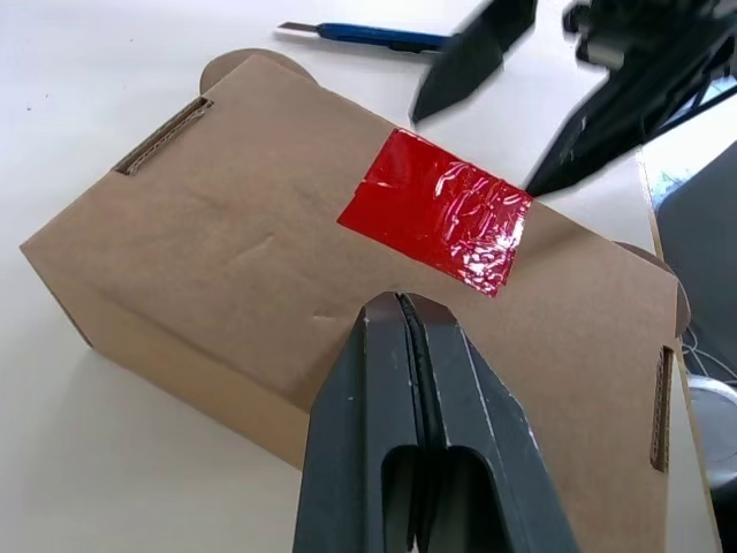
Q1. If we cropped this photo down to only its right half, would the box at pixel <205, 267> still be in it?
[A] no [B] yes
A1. A

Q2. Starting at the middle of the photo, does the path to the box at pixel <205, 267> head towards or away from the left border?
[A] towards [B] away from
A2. A

